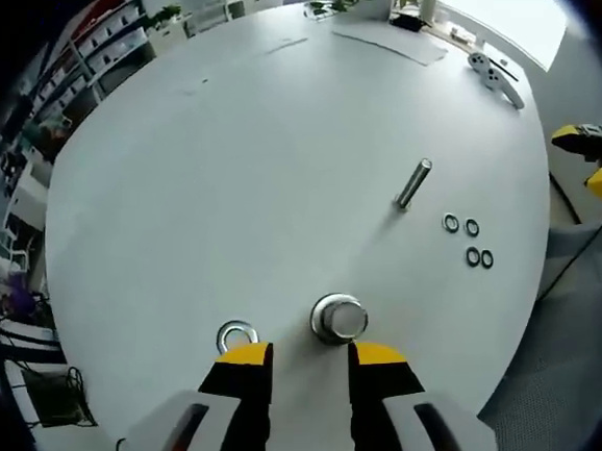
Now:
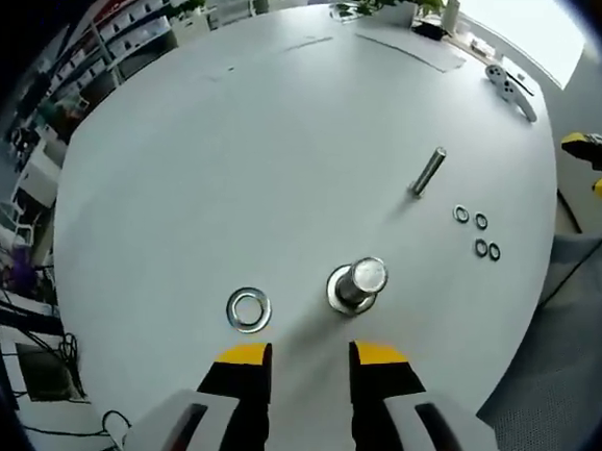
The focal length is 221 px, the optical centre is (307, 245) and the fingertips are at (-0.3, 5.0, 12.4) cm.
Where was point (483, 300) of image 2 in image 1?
[477, 309]
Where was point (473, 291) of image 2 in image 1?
[466, 301]
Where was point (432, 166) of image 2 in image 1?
[417, 178]
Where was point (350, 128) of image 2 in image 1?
[330, 138]
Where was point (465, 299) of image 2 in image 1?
[457, 311]
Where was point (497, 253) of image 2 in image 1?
[490, 260]
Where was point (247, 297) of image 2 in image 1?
[235, 330]
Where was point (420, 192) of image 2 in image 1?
[405, 205]
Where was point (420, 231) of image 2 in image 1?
[407, 247]
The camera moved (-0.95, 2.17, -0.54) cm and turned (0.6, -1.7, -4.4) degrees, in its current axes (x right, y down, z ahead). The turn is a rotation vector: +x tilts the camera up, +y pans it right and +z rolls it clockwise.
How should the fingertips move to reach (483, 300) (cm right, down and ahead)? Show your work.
Match in image 1: (477, 309)
Lens distortion: too large to triangulate
Depth: about 15.1 cm
Right of the camera: about 16.3 cm
Down from the camera: about 5.1 cm
Offset = (right, down, depth) - fingertips = (16.3, 5.1, 15.1) - (-0.3, 5.0, 12.4) = (16.6, 0.1, 2.7) cm
Would closing now pinch that exact spot? no
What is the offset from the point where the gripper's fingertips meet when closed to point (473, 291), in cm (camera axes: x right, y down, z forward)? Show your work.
Match in image 1: (466, 301)
Lens distortion: too large to triangulate
Depth: about 15.5 cm
Right of the camera: about 15.0 cm
Down from the camera: about 4.1 cm
Offset = (right, down, depth) - fingertips = (15.0, 4.1, 15.5) - (-0.3, 5.0, 12.4) = (15.3, -0.9, 3.1) cm
Would closing now pinch that exact spot? no
